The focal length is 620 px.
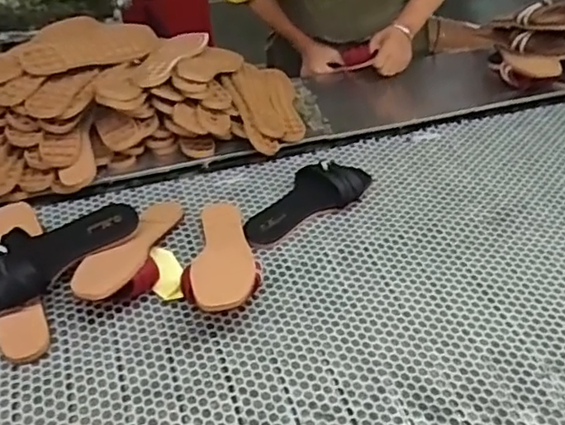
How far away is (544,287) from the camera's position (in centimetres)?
92.6

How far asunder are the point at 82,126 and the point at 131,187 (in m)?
0.130

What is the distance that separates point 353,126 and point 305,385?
696 millimetres

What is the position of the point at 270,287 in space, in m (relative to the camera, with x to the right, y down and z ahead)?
(-0.018, 0.110, 0.913)

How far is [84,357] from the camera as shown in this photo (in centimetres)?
82.4

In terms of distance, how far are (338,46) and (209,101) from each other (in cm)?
38.7

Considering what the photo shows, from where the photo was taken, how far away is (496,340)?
33.38 inches

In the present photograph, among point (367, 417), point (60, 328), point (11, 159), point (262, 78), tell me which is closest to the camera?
point (367, 417)

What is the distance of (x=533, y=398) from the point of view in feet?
2.563

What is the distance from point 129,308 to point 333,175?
39.3 cm

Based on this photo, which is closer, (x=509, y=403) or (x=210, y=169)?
(x=509, y=403)

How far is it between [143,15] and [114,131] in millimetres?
1119

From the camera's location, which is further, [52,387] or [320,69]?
[320,69]

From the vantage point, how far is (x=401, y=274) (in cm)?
94.0

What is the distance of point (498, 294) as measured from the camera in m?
0.907

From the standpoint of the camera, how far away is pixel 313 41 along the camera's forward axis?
1324 millimetres

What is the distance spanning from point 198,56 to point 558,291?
2.410 ft

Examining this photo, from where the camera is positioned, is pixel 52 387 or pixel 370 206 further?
pixel 370 206

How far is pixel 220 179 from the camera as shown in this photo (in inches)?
43.37

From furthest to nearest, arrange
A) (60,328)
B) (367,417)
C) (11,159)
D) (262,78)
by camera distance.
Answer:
(262,78)
(11,159)
(60,328)
(367,417)

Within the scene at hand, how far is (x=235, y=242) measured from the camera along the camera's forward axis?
36.54 inches

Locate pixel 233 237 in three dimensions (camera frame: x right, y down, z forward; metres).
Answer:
(-0.074, 0.038, 0.939)

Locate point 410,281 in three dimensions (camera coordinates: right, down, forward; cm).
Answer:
(19.1, 10.3, 92.9)
